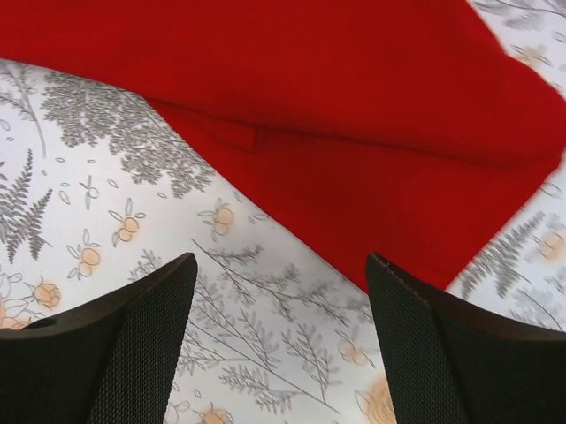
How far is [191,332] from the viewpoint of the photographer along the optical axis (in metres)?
0.217

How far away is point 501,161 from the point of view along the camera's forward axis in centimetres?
17.6

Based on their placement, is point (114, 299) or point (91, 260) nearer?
point (114, 299)

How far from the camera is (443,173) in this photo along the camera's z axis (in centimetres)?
18.2

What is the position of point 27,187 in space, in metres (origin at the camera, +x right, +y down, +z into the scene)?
(-0.164, -0.018, 0.221)

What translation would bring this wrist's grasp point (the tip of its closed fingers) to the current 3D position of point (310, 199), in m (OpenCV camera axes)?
(0.017, -0.028, 0.044)

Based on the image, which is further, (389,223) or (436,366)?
(389,223)

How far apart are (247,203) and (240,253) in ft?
0.098

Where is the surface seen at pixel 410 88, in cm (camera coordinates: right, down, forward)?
(6.6, -6.6, 17.9)

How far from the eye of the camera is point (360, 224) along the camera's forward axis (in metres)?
0.191

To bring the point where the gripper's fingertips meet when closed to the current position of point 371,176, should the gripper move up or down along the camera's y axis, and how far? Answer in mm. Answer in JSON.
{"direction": "up", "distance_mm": 41}

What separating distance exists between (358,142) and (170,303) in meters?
0.126

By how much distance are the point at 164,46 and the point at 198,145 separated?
0.190ft

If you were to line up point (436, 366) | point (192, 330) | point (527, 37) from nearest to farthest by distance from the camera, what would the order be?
point (436, 366) → point (527, 37) → point (192, 330)

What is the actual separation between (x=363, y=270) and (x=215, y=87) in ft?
0.428

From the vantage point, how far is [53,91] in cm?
21.0

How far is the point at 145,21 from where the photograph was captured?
0.193m

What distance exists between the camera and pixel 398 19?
0.175 m

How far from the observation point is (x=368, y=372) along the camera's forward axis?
0.667 ft

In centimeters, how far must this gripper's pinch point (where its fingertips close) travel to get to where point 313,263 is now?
5.5

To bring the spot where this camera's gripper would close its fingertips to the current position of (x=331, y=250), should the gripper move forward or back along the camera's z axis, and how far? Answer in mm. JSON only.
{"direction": "forward", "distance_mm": 46}

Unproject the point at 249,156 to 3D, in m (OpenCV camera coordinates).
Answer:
(-0.019, -0.033, 0.195)

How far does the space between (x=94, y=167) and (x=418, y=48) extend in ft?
0.647

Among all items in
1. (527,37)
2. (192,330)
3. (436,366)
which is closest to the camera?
(436,366)

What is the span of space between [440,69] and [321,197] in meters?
0.089

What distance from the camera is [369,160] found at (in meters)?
0.186
